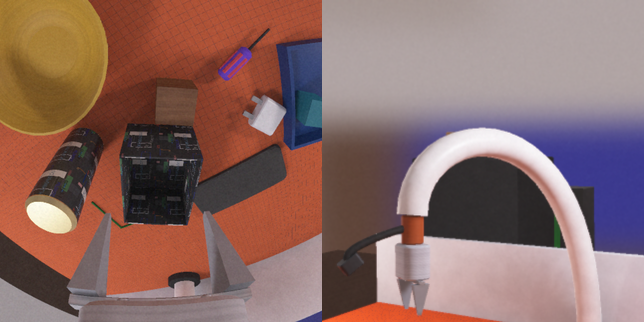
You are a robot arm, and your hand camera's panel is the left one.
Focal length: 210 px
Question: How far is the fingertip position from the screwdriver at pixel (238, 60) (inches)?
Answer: Roughly 7.1 inches

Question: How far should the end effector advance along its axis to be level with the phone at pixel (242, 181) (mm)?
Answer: Roughly 136 millimeters

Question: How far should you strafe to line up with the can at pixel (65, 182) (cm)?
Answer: Left 7.9 centimeters

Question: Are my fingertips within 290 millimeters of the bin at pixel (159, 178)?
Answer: Yes

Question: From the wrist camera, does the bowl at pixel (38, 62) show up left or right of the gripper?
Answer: Left

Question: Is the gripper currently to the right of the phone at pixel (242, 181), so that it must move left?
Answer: No

